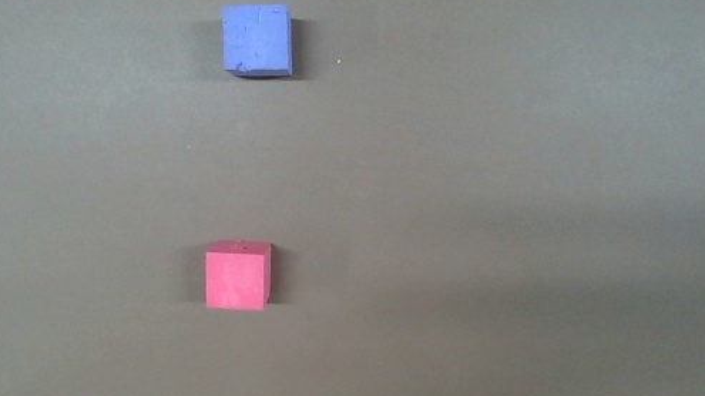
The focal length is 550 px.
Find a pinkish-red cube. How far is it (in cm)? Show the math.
Pixel: (237, 278)
Opposite edges: (238, 241), (238, 309)
Span in pixels = 309 − 241 = 68 px
Real span ≈ 7.2 cm
Distance = focal length × real span / span in pixels = 550 × 7.2 / 68 = 58.2 cm
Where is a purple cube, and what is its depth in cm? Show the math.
Pixel: (258, 39)
Opposite edges: (222, 41), (292, 41)
Span in pixels = 292 − 222 = 70 px
Real span ≈ 6.6 cm
Distance = focal length × real span / span in pixels = 550 × 6.6 / 70 = 51.9 cm
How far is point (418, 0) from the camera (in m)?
0.560
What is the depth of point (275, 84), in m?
0.581
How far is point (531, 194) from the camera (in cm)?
59.4
